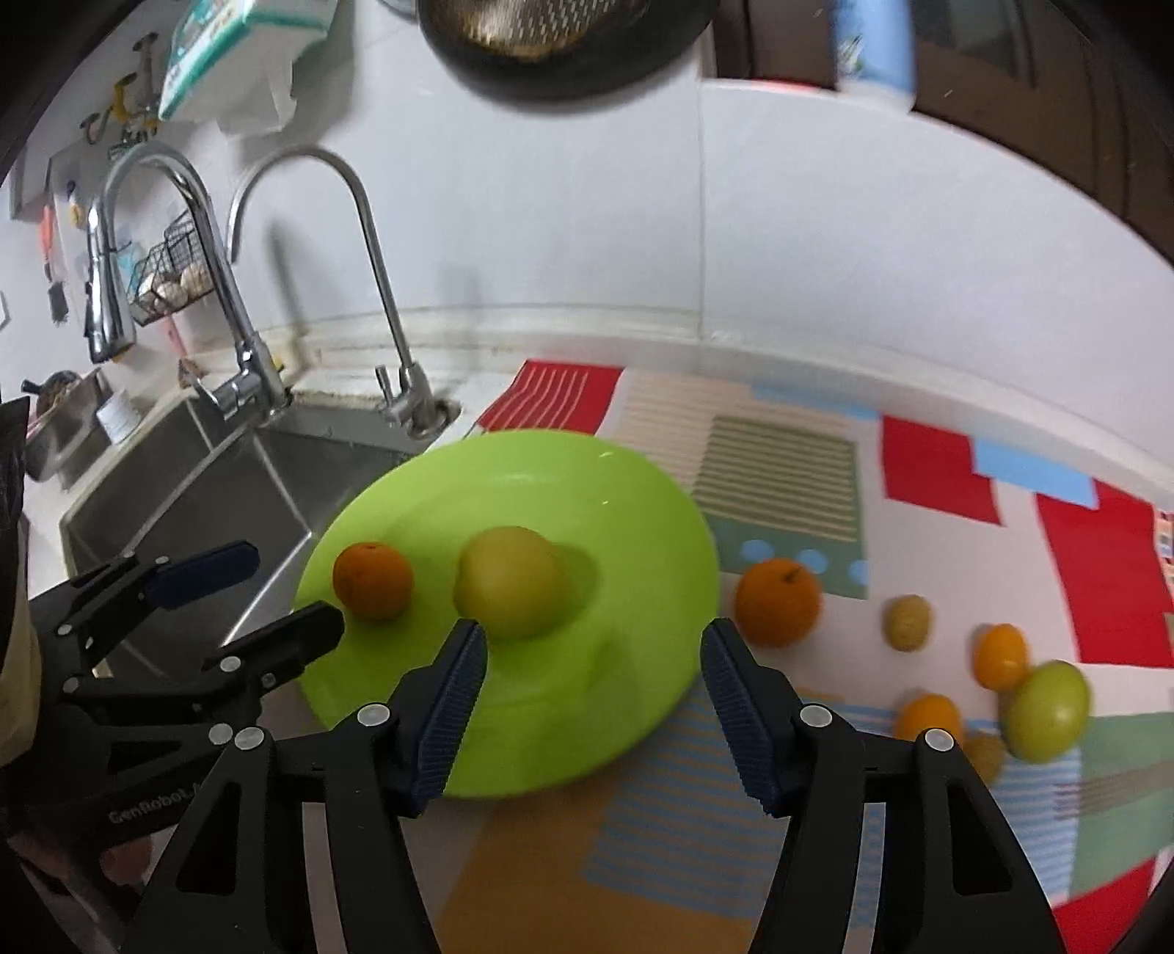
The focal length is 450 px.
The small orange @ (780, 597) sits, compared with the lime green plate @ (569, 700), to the right in the photo.
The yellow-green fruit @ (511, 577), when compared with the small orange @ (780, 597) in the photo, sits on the left.
